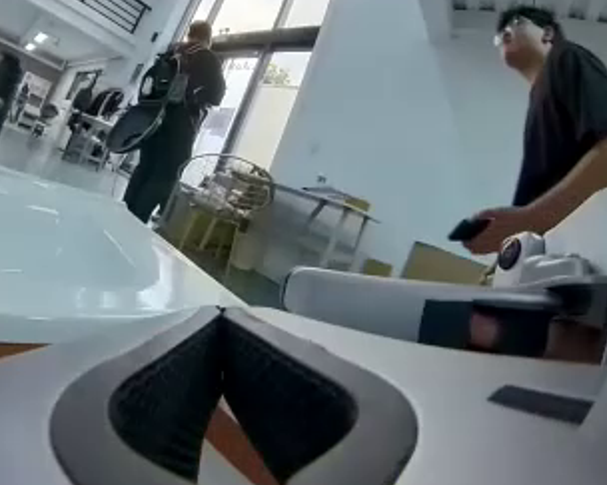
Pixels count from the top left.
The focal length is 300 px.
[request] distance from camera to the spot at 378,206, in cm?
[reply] 239.2cm
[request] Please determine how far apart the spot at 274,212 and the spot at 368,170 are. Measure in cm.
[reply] 83.8cm
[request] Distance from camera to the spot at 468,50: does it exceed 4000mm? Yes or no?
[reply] no
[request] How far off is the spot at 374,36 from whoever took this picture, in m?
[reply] 2.419m
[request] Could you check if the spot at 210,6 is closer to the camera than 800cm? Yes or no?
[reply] yes
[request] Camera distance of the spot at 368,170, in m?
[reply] 2.435m
